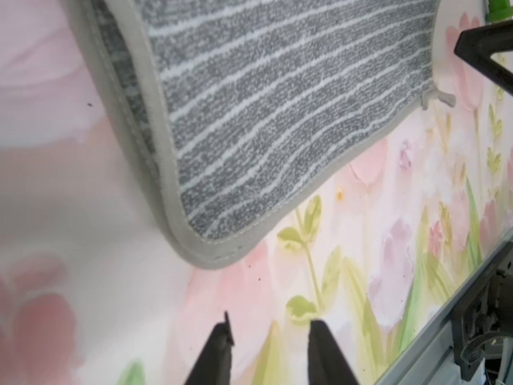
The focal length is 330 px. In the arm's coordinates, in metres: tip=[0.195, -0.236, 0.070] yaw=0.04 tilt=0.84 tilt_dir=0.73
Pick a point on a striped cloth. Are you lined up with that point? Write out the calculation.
Striped cloth: pixel (268, 54)
Where the gripper would land if lowered straight down: (179, 282)
Error right in the image ~ 0.038 m
Error up in the image ~ 0.095 m
Image right, in the arm's axes = (cos(yaw), sin(yaw)) = (cos(0.04), sin(0.04)) = (0.999, 0.040)
Image up, in the arm's axes = (-sin(yaw), cos(yaw)) = (-0.040, 0.999)
Move = error right * image right + error up * image up = 0.038 * (0.999, 0.040) + 0.095 * (-0.040, 0.999) = (0.034, 0.096) m
New position = tip + move = (0.195, -0.236) + (0.034, 0.096) = (0.229, -0.140) m
Length of the move = sqrt(0.034**2 + 0.096**2) = 0.102 m
Lined up (within 0.02 m)? 0.102 >= 0.02, so no
